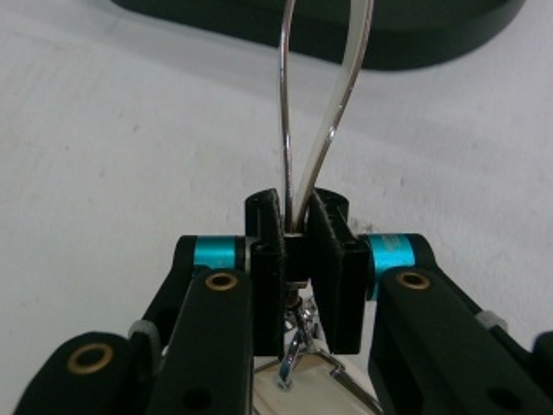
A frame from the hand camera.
Prompt: What's the range from the camera to the spot at column 313, row 270 in inches? Reply in plain English.
Response: Estimated at 3.9 inches.

Prompt: Let me know the depth of the spot at column 50, row 346. Use inches. Reply in plain English.
Response: I'd say 7.2 inches.

Prompt: I'd like the distance from the camera to the spot at column 215, row 274. Use inches. Reply in plain English.
Response: Its depth is about 2.8 inches.

